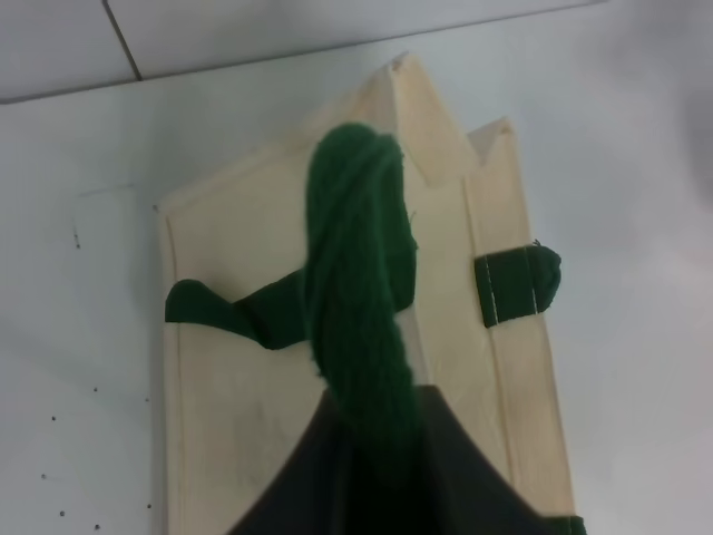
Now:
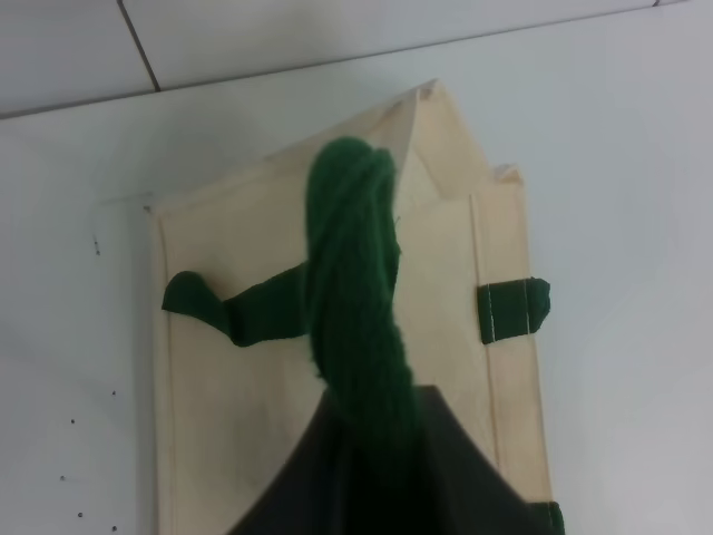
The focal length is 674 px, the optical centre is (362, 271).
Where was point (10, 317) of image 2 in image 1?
out of view
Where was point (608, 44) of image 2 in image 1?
[600, 27]
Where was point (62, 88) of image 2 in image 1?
[42, 78]
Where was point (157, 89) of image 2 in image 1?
[139, 78]
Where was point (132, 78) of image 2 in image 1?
[112, 66]
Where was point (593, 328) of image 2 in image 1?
[586, 316]
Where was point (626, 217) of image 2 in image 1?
[619, 204]
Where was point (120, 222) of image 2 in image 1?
[104, 215]
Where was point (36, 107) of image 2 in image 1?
[15, 98]
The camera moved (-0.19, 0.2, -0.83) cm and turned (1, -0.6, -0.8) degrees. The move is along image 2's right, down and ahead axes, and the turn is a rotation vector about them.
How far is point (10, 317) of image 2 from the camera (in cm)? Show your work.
Same point in image 1: out of view, so can't triangulate
Estimated depth ≈ 46.2 cm
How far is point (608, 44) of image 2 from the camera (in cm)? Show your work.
Same point in image 1: (600, 27)
Lens distortion: small
Without the rotation = (600, 27) rotated by (-1, 0.6, 0.8) degrees = (610, 43)
Parallax in x = 610 − 608 = 2 px, too small to triangulate
Estimated depth ≈ 53.3 cm
